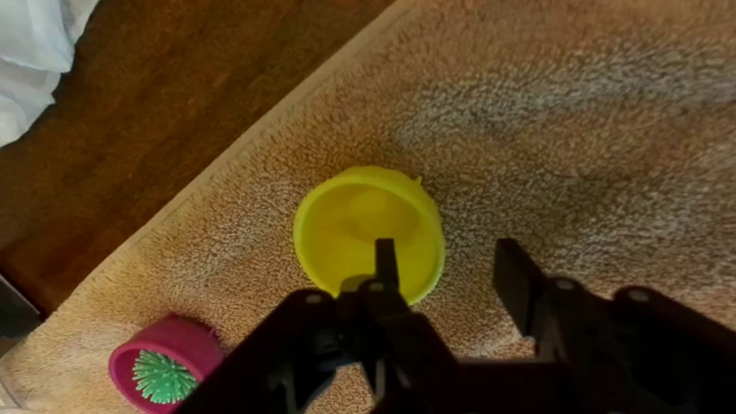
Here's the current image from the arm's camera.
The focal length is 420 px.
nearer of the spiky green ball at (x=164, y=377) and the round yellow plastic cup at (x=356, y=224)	The round yellow plastic cup
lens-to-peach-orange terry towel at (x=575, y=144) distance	16.4 centimeters
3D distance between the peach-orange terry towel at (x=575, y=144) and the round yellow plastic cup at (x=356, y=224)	9.5 centimeters
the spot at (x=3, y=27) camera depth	16.9 centimeters
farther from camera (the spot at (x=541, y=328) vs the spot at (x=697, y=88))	The spot at (x=697, y=88)
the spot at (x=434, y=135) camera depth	17.5 centimeters
